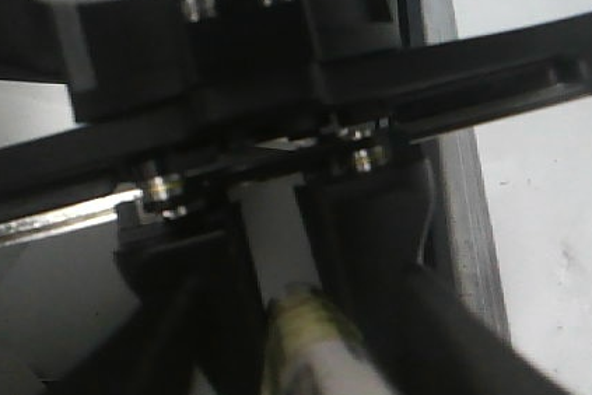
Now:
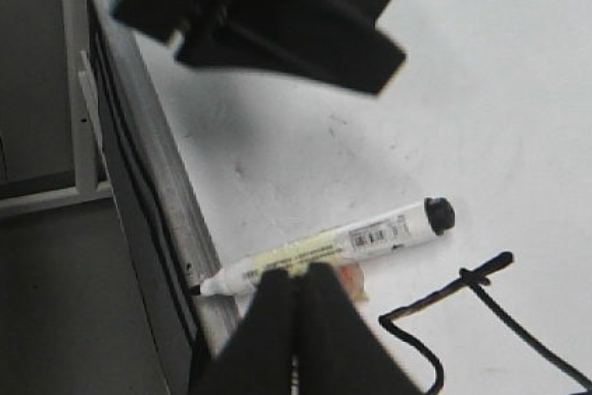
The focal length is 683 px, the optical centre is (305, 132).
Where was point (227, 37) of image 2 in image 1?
moved
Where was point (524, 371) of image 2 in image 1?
out of view
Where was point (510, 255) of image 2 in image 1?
out of view
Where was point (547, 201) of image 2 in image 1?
out of view
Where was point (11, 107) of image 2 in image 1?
hidden
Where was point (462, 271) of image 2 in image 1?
out of view
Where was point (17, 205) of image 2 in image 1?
hidden
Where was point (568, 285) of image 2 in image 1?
out of view
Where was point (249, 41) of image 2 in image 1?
moved
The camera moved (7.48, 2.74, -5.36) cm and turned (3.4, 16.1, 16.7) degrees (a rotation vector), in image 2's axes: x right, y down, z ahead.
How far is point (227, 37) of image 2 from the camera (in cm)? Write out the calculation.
Match in image 1: it moved, so can't triangulate
Depth ≈ 24.0 cm
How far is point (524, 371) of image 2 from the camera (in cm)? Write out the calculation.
Match in image 1: out of view, so can't triangulate
Depth ≈ 25.4 cm
